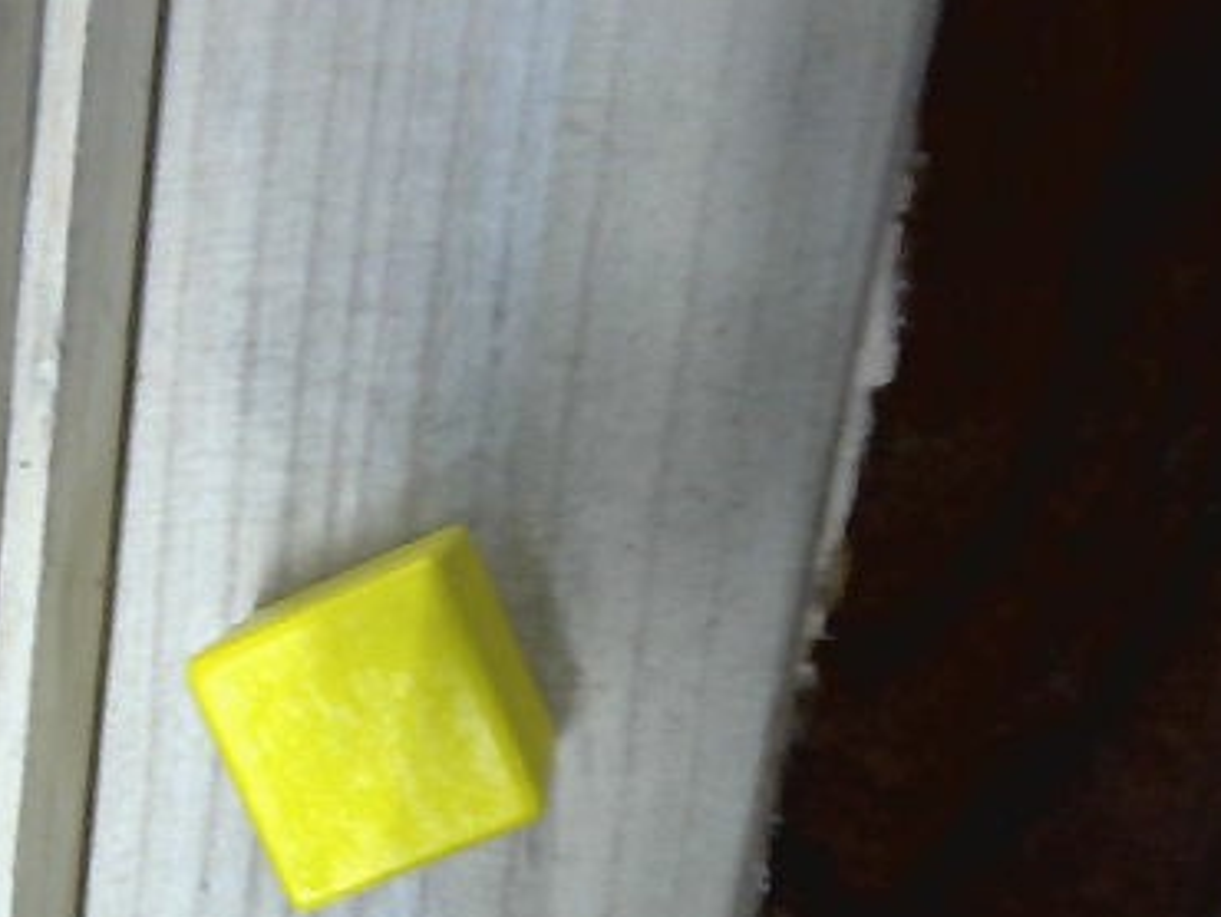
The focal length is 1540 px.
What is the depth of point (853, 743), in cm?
21.4
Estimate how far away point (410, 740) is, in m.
0.260
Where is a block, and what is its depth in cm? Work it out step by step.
Position in the image: (377, 714)
Opposite edges: (319, 584), (438, 855)
Size in the image = √((438 − 319)² + (855 − 584)²) = 296 px
True size ≈ 5.1 cm
Distance from the camera = focal length × true size ÷ size in the image = 1540 × 5.1 ÷ 296 = 26.5 cm
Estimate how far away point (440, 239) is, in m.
0.292
